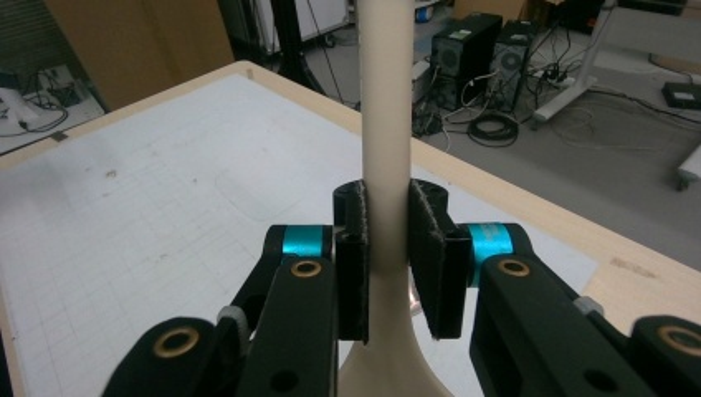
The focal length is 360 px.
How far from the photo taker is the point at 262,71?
0.86 m

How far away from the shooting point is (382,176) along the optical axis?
0.317ft

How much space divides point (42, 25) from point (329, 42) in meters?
1.74

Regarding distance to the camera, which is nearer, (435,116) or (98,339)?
(98,339)

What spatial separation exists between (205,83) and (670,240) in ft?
4.85

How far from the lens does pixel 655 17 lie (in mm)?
1442

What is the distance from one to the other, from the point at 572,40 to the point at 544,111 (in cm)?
102.1

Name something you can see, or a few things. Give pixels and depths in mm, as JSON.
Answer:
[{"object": "long pale handle", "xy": [389, 124], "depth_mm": 93}]

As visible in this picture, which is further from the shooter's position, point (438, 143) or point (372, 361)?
point (438, 143)

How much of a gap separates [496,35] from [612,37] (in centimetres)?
48.4

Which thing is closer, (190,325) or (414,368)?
(190,325)

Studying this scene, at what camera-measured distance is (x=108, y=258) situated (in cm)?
45.4

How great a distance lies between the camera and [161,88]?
1.97m

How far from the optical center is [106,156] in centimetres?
62.8

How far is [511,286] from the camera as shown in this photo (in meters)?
0.06

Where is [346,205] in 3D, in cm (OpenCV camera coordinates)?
(-0.1, 0.2, 9.0)

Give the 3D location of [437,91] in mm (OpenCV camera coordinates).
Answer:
(443, -539, 1827)

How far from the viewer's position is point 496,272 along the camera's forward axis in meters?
0.07
